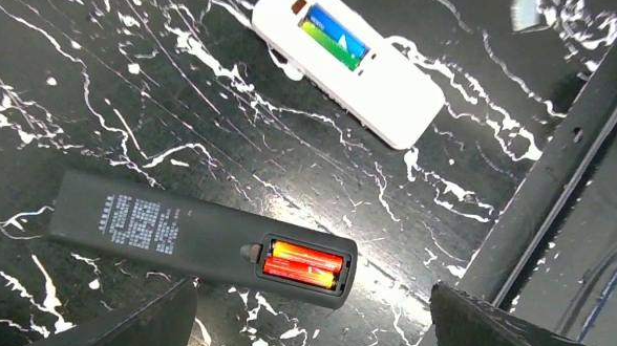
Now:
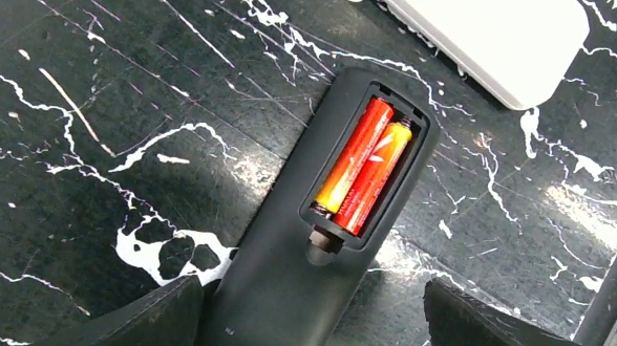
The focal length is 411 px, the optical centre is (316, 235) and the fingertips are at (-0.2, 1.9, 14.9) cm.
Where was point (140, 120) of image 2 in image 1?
[163, 139]
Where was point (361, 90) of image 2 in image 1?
[296, 132]
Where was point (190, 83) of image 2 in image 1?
[193, 121]
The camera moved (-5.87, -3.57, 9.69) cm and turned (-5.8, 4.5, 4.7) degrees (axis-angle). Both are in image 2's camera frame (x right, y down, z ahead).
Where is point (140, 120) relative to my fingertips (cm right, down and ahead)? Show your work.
Same point in image 1: (163, 139)
Lens distortion: small
Corrected for the turn = (163, 139) rotated by (5.8, -4.5, -4.7) degrees = (110, 105)
Shift in x = 110 − 140 = -30 px
Pixels from centre = 110 − 316 = -206 px
Depth = (focal length × move right − pixels from centre × move ahead) / shift = (411 × (-5.87) − (-206) × 9.69) / (-30) = (-2412.57 − (-1996.14)) / (-30) = -416.43 / (-30) = 13.9 cm
Right of the camera = (x − centre x) × depth / focal length = (140 − 316) × 13.9 / 411 = -6.0 cm
Down from the camera = (y − centre y) × depth / focal length = (120 − 235) × 13.9 / 411 = -3.9 cm
Offset = (right, down, depth) − fingertips = (-6.0, -3.9, 13.9) − (-0.2, 1.9, 14.9) = (-5.8, -5.8, -1.0) cm
Would the fingertips close on that exact spot? no
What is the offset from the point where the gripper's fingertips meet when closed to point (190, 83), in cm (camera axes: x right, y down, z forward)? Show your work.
Same point in image 1: (193, 121)
Lens distortion: small
Corrected for the turn = (193, 121) rotated by (5.8, -4.5, -4.7) degrees = (141, 83)
Shift in x = 141 − 190 = -49 px
Pixels from centre = 141 − 316 = -175 px
Depth = (focal length × move right − pixels from centre × move ahead) / shift = (411 × (-5.87) − (-175) × 9.69) / (-49) = (-2412.57 − (-1695.75)) / (-49) = -716.82 / (-49) = 14.6 cm
Right of the camera = (x − centre x) × depth / focal length = (190 − 316) × 14.6 / 411 = -4.5 cm
Down from the camera = (y − centre y) × depth / focal length = (83 − 235) × 14.6 / 411 = -5.4 cm
Offset = (right, down, depth) − fingertips = (-4.5, -5.4, 14.6) − (-0.2, 1.9, 14.9) = (-4.3, -7.3, -0.3) cm
Would the fingertips close on that exact spot? no
